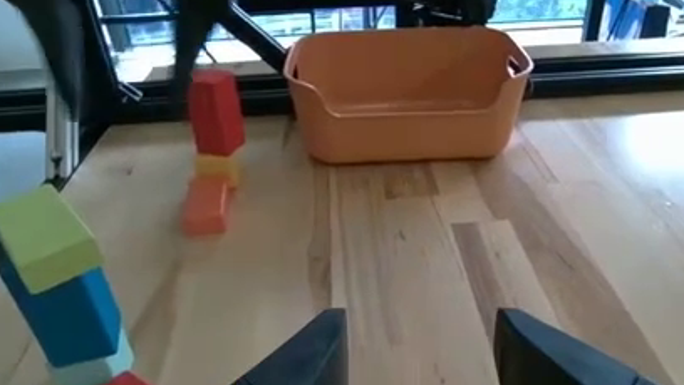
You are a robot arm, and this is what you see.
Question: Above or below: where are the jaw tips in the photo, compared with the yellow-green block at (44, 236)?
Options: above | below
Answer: below

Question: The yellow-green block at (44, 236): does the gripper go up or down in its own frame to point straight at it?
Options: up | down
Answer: down

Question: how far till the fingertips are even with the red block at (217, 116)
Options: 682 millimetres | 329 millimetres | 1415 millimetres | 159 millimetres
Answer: 329 millimetres

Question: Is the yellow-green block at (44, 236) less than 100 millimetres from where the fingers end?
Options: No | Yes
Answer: No

